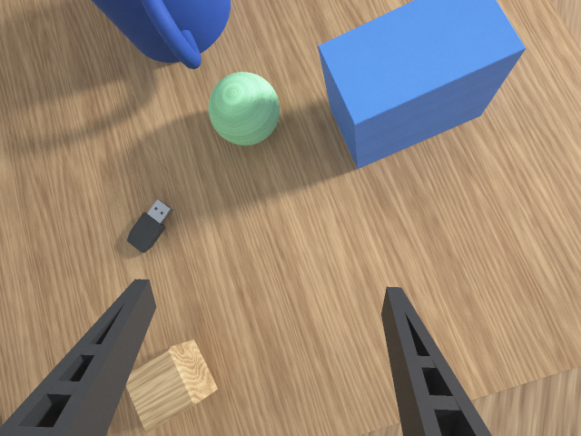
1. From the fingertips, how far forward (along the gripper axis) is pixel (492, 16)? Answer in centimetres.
11
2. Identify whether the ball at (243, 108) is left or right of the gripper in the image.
left
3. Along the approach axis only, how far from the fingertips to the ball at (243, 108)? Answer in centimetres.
13
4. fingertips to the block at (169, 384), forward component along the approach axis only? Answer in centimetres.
3
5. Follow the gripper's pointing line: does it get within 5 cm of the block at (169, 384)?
no
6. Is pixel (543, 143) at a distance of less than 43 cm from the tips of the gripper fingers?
yes
